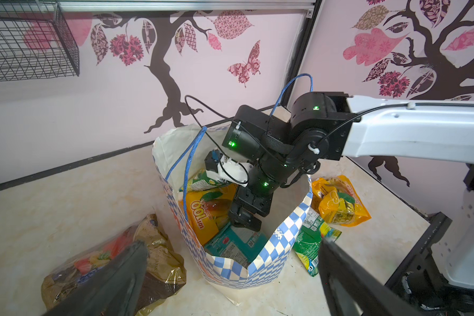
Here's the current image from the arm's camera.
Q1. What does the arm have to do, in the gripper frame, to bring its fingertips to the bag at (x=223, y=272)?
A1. left by 0.3 inches, down by 5.1 inches, forward by 2.6 inches

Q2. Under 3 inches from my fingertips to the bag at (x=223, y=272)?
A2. no

